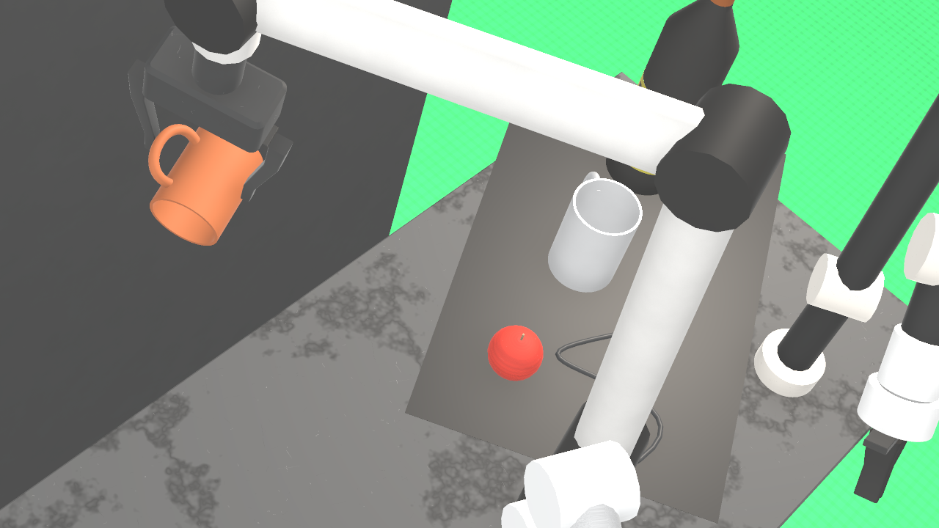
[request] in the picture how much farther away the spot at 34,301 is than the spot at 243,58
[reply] about 0.62 meters
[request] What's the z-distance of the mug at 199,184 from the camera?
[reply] about 1.33 meters
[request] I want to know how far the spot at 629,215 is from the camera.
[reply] about 1.62 meters
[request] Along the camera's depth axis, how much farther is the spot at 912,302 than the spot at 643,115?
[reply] about 0.16 meters
